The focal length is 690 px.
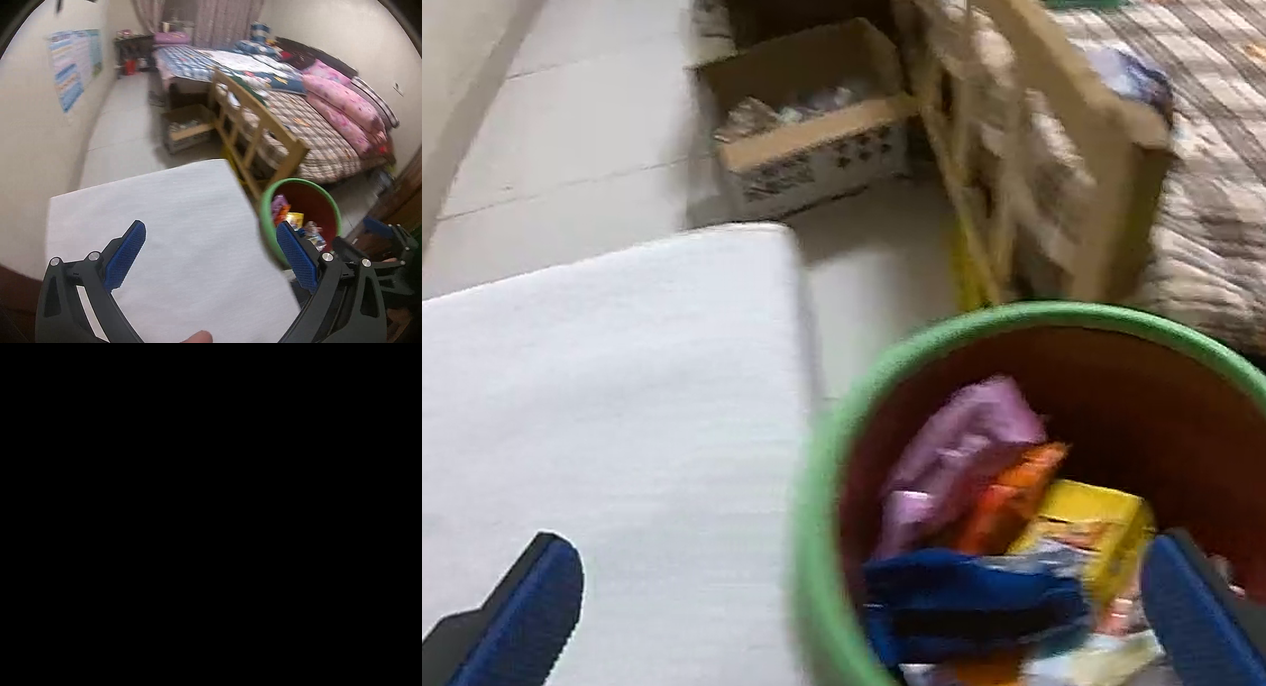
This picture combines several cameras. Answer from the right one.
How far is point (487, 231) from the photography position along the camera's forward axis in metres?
1.208

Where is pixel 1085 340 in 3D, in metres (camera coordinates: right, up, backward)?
(0.126, 0.002, -0.347)

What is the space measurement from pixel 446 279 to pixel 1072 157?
112.5 cm

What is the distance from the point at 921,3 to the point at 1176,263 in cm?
61.3

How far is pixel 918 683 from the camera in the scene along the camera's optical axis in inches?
12.65

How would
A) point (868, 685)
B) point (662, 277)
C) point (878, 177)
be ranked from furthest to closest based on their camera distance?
point (878, 177), point (662, 277), point (868, 685)

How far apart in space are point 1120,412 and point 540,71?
5.711 ft

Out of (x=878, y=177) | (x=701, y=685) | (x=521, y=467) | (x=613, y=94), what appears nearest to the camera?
(x=701, y=685)

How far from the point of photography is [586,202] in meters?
1.216

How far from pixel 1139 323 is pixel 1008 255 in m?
0.330

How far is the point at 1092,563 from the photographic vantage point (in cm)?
32.6

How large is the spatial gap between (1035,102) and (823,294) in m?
0.530

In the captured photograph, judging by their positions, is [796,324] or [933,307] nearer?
[796,324]

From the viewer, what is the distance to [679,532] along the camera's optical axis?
0.317 metres

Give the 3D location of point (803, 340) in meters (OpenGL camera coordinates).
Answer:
(-0.023, 0.002, -0.393)

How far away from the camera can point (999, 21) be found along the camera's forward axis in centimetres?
51.1

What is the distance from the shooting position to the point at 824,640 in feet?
0.810

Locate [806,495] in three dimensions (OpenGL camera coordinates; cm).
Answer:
(-1.6, -6.3, -28.2)

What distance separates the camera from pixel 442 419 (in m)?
0.373

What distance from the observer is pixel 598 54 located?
161.3cm

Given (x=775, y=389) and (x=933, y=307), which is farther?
(x=933, y=307)

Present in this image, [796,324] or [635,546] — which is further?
[796,324]

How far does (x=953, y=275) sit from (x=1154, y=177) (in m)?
0.660
